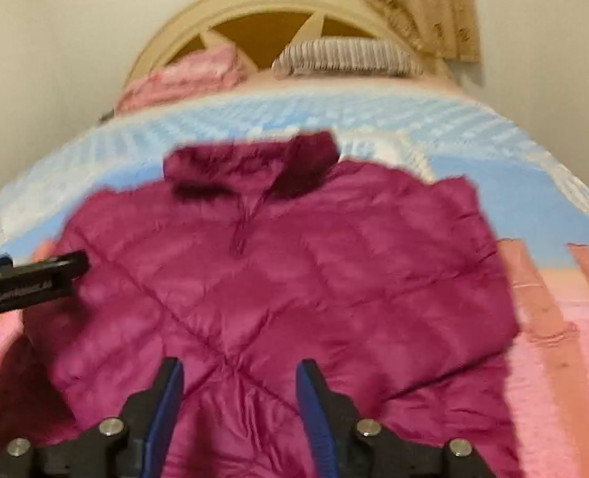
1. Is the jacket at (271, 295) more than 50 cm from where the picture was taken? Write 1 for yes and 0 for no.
0
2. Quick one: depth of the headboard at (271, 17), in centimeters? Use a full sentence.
Along the camera's viewing axis, the headboard at (271, 17) is 139.3 cm out.
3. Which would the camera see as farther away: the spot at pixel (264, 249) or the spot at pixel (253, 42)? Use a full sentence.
In this photo, of the spot at pixel (264, 249) and the spot at pixel (253, 42), the more distant one is the spot at pixel (253, 42).
